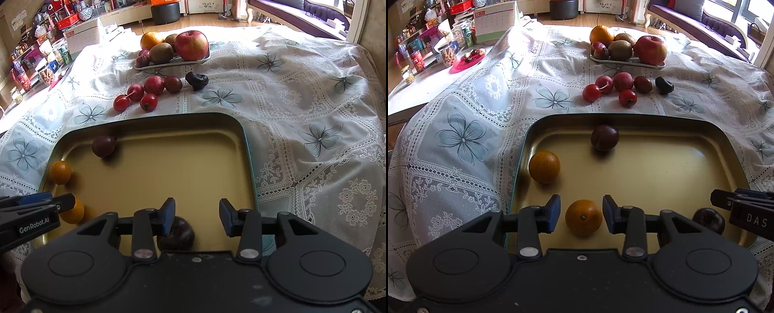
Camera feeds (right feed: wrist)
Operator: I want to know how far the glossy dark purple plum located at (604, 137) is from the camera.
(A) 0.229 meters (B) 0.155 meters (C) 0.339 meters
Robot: (A) 0.229 meters
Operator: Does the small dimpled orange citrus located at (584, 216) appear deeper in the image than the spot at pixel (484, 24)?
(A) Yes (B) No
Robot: (B) No
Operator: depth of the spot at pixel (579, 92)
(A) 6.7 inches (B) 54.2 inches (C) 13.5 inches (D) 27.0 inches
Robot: (C) 13.5 inches
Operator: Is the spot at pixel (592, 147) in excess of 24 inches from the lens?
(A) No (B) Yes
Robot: (A) No
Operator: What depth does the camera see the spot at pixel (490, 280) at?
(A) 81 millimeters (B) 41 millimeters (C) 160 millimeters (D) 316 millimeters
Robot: (B) 41 millimeters
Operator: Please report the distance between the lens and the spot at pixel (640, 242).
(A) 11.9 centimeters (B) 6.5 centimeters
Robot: (B) 6.5 centimeters
